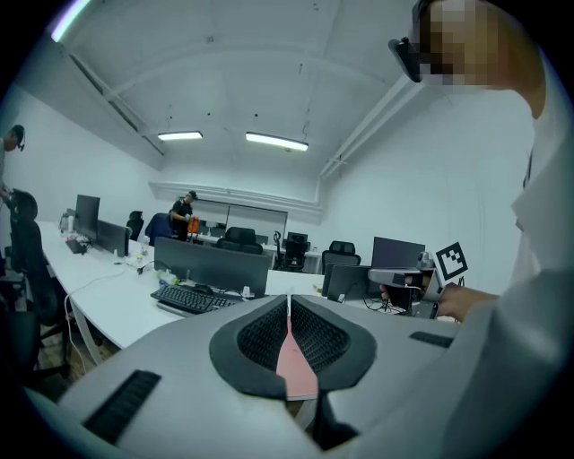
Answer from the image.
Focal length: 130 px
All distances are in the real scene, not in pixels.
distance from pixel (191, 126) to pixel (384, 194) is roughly 14.1 feet
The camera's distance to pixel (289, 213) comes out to 12.8 feet.
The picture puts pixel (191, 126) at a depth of 7.9 feet.
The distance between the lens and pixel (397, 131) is 4.4 feet.
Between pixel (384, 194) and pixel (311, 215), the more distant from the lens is pixel (311, 215).
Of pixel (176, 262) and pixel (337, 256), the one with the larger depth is pixel (337, 256).
